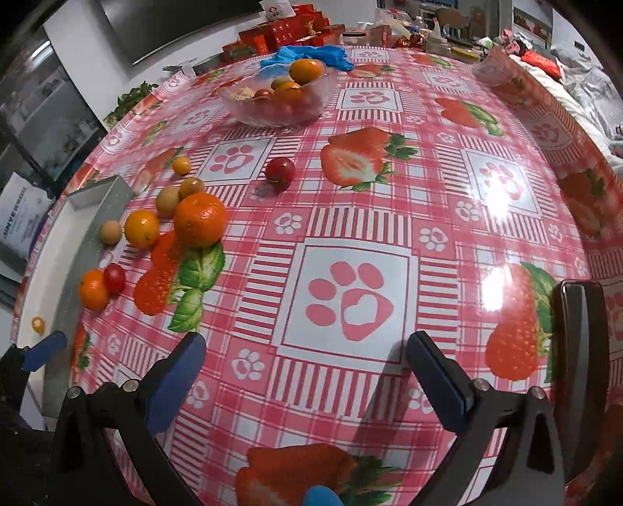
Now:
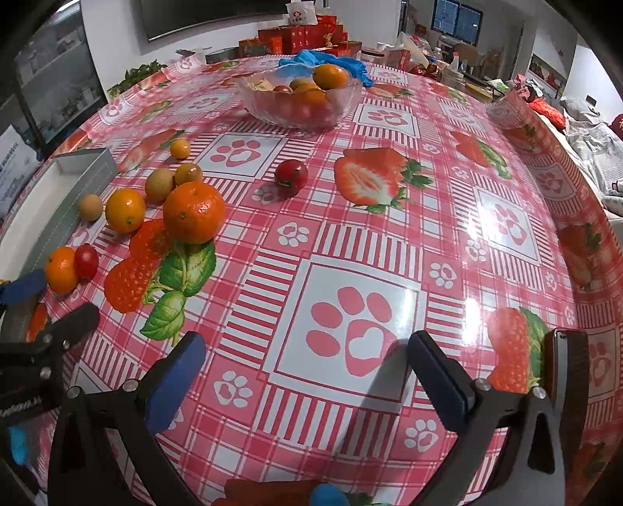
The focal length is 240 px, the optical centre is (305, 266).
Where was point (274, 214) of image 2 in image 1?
[270, 209]
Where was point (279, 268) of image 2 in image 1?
[278, 254]
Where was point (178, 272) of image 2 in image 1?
[194, 272]
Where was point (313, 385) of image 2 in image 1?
[315, 352]
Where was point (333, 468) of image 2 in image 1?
[340, 431]
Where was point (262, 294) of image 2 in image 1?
[265, 279]
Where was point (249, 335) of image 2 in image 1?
[258, 316]
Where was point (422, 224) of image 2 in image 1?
[409, 194]
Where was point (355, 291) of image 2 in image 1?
[346, 264]
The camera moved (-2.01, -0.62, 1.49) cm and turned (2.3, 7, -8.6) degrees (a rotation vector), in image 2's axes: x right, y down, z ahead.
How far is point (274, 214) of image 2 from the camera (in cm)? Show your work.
Same point in image 1: (270, 209)
Lens distortion: small
With the camera's turn undone = (270, 209) rotated by (-2.3, -7, 8.6) degrees = (248, 211)
Disparity in x = 248 − 274 = -26 px
Pixels from centre = 248 − 305 = -57 px
Depth = (focal length × move right − pixels from centre × move ahead) / disparity = (240 × (-2.01) − (-57) × 1.49) / (-26) = (-482.4 − (-84.93)) / (-26) = -397.47 / (-26) = 15.3 cm
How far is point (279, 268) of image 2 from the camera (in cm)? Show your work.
Same point in image 1: (278, 254)
Lens distortion: small
With the camera's turn undone = (278, 254) rotated by (-2.3, -7, 8.6) degrees = (249, 257)
Disparity in x = 249 − 279 = -30 px
Pixels from centre = 249 − 305 = -56 px
Depth = (focal length × move right − pixels from centre × move ahead) / disparity = (240 × (-2.01) − (-56) × 1.49) / (-30) = (-482.4 − (-83.44)) / (-30) = -398.96 / (-30) = 13.3 cm
